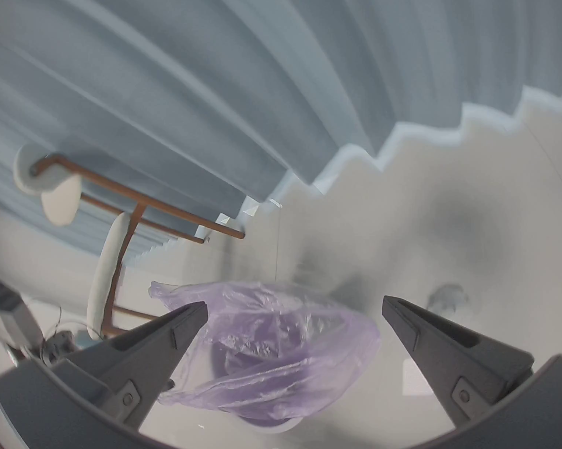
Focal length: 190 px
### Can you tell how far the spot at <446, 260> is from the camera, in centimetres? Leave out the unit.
29.7

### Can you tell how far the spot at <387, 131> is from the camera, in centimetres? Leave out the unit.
41.0

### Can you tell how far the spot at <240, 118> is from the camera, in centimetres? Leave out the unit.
36.5

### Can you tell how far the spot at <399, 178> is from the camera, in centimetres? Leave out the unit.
41.1

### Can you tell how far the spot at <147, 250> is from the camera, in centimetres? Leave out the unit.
165.4

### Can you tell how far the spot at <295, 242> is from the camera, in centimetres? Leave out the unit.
57.0

